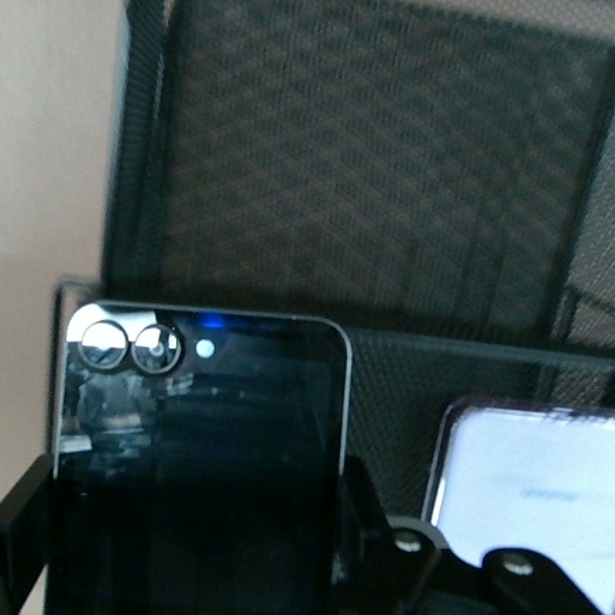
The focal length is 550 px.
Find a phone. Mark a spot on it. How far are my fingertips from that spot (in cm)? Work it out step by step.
Where the fingertips would meet: pixel (203, 477), depth ≈ 16.4 cm
Phone: pixel (199, 421), depth ≈ 14.5 cm
Ahead = object depth − fingertip depth = 14.5 − 16.4 = -1.9 cm
Right of the fingertips ≈ 0.0 cm
Down from the fingertips ≈ -2.2 cm
Straight-line distance = √(ahead² + right² + down²) = √((-1.9)² + 0.0² + (-2.2)²) = 2.9 cm
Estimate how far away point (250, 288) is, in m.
0.31
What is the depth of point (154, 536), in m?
0.14
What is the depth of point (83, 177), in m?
0.30
